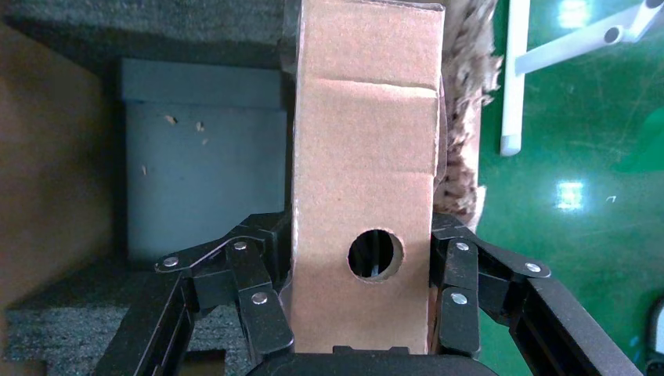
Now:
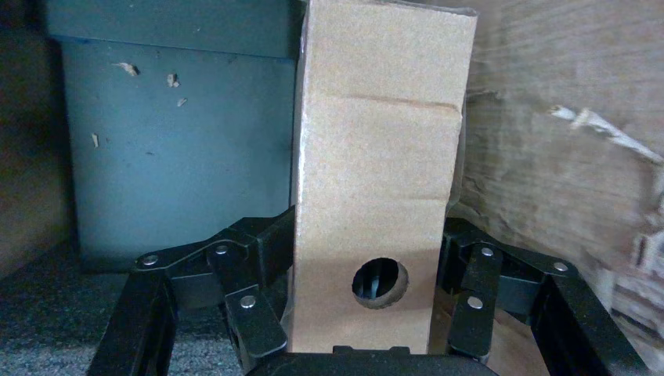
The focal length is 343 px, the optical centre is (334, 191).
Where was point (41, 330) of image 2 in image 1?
[110, 297]
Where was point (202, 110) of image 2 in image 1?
[220, 147]
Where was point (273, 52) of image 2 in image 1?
[271, 104]
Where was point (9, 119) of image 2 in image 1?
[89, 156]
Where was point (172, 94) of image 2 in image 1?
[199, 136]
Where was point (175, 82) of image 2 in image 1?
[201, 128]
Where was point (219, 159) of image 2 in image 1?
[232, 182]
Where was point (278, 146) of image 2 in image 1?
[275, 172]
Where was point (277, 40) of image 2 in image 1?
[273, 97]
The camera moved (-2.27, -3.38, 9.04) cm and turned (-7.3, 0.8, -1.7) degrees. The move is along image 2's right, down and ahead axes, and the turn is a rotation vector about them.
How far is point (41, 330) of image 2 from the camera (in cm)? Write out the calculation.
Same point in image 1: (110, 297)
Lens distortion: small
Without the rotation = (110, 297) rotated by (7.3, -0.8, 1.7) degrees = (107, 245)
Disparity in y = 245 − 330 = -85 px
Pixels from centre = 245 − 191 = 54 px
Depth = (focal length × move down − pixels from centre × move ahead) ÷ disparity = (343 × (-3.38) − 54 × 9.04) ÷ (-85) = (-1159.34 − 488.16) ÷ (-85) = -1647.5 ÷ (-85) = 19.4 cm
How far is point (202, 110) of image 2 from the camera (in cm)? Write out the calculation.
Same point in image 1: (220, 147)
Lens distortion: small
Without the rotation = (220, 147) rotated by (7.3, -0.8, 1.7) degrees = (214, 98)
Disparity in x = 214 − 202 = 12 px
Pixels from centre = 214 − 334 = -120 px
Depth = (focal length × move right − pixels from centre × move ahead) ÷ disparity = (343 × (-2.27) − (-120) × 9.04) ÷ 12 = (-778.61 − (-1084.8)) ÷ 12 = 306.19 ÷ 12 = 25.5 cm
